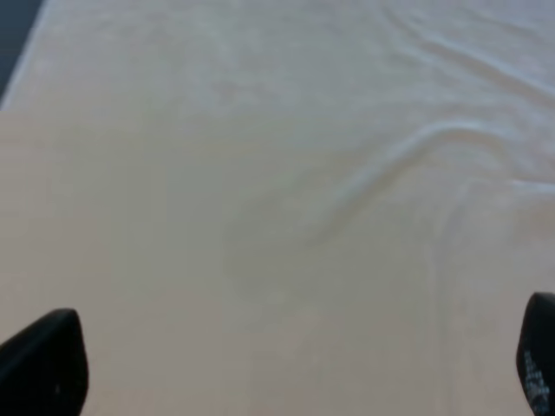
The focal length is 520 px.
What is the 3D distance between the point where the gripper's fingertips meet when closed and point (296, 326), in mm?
226

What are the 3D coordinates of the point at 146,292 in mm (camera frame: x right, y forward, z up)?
(-90, 351, -54)

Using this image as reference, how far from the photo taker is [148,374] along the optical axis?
0.320 m

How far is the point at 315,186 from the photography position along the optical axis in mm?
402

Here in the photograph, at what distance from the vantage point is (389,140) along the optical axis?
0.428 m

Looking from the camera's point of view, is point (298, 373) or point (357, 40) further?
point (357, 40)

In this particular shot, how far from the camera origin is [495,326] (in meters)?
0.104

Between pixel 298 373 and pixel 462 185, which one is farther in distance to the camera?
pixel 462 185

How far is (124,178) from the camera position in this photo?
1.284ft

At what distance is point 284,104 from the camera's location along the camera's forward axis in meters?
0.438

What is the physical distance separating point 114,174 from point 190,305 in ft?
0.388

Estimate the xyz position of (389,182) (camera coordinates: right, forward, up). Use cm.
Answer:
(8.4, 41.0, 2.2)

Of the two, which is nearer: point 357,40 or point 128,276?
point 128,276

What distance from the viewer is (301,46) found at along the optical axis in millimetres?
470

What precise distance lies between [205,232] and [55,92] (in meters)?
0.173

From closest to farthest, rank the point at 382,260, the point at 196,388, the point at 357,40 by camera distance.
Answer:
the point at 196,388
the point at 382,260
the point at 357,40

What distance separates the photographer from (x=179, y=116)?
0.421m

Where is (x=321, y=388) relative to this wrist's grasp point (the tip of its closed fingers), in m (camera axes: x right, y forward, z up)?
(0.021, 0.199, -0.078)

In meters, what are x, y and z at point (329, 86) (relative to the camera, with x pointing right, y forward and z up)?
(0.041, 0.452, 0.107)

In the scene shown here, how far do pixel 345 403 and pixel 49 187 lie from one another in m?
0.253

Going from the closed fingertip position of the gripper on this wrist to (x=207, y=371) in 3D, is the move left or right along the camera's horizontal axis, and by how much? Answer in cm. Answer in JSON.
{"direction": "left", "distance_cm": 4.9}

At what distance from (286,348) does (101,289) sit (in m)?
0.128

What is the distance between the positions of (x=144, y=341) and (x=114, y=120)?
179 mm

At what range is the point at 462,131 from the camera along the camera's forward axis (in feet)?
1.438

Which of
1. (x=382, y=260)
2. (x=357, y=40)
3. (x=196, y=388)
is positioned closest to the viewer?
(x=196, y=388)

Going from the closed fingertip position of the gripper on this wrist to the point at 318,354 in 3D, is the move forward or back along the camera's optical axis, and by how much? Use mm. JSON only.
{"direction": "forward", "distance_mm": 211}

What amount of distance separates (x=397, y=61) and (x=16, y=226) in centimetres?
33.8
